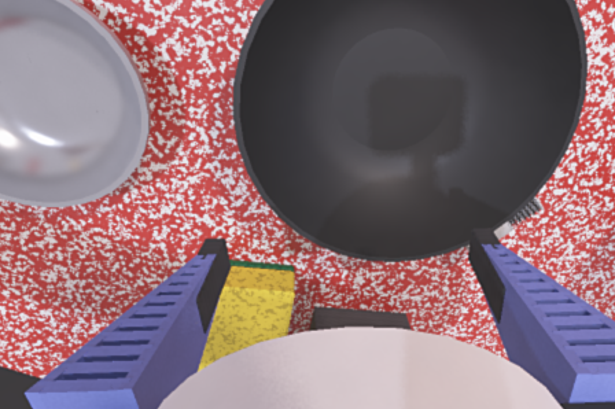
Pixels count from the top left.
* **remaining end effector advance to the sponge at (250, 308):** 80 mm
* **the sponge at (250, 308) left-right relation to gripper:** Left
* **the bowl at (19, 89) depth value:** 215 mm
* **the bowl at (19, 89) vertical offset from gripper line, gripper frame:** Up by 37 mm
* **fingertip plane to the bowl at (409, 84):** 113 mm
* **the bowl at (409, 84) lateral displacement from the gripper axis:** Right by 37 mm
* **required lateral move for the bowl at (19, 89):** Left
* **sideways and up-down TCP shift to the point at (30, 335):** Left by 225 mm / down by 140 mm
